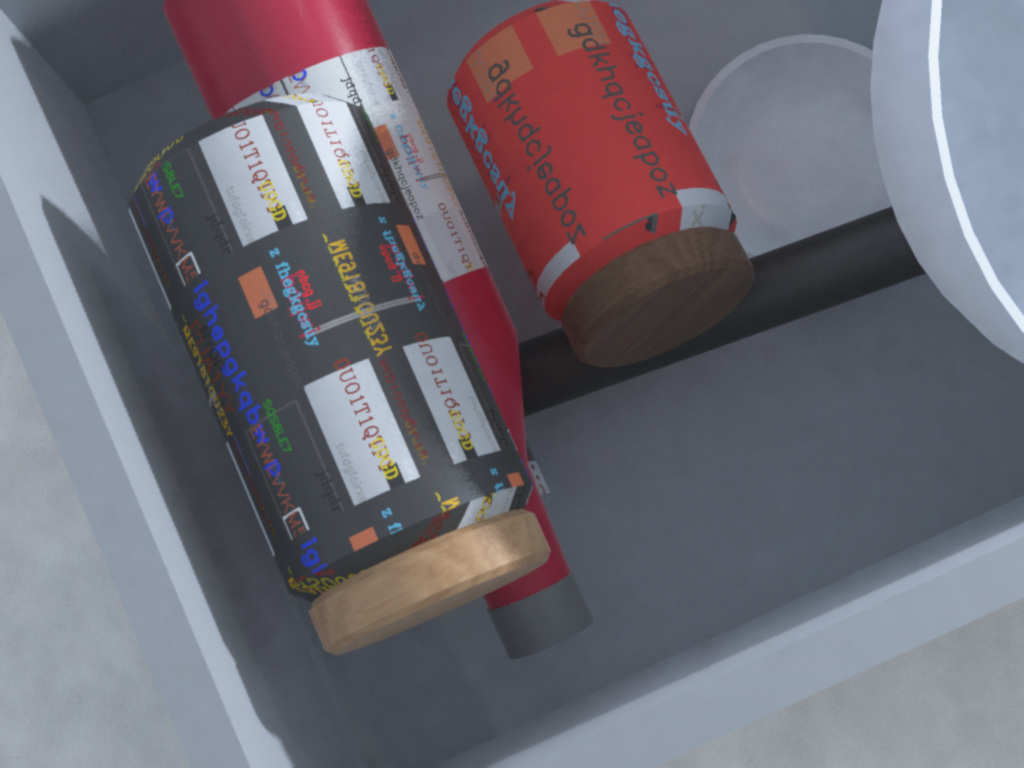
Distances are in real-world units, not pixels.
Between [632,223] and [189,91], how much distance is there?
21.5 cm

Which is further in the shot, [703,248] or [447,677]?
[447,677]

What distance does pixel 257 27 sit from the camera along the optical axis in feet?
1.758

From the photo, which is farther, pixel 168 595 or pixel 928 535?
pixel 928 535

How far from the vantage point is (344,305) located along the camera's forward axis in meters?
0.461

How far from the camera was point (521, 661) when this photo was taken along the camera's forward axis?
0.636 metres

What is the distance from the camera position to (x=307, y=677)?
57.9 cm

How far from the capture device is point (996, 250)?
0.528 m

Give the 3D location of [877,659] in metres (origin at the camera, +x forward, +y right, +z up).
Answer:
(0.420, 0.086, -0.065)

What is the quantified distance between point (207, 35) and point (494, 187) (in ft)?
0.328

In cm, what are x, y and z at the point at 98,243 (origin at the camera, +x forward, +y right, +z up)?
(54.9, -12.7, 4.3)

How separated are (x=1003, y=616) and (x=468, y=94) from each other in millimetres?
267

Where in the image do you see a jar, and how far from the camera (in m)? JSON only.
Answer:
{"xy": [336, 367], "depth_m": 0.458}

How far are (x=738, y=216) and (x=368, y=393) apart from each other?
0.770ft

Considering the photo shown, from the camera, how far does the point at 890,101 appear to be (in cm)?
45.5

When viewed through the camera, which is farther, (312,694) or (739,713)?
(312,694)

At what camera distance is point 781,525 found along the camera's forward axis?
64.1 centimetres

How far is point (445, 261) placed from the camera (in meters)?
0.544
